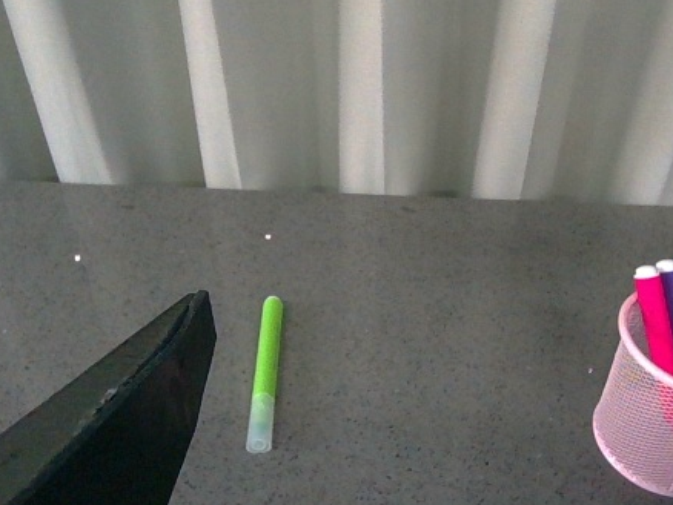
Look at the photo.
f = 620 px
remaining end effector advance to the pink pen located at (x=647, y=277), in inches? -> 8.0 in
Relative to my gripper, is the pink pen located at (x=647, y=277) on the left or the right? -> right
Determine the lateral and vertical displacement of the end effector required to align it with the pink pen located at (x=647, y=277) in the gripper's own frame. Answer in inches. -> 5.3 in to the right, then 5.9 in down
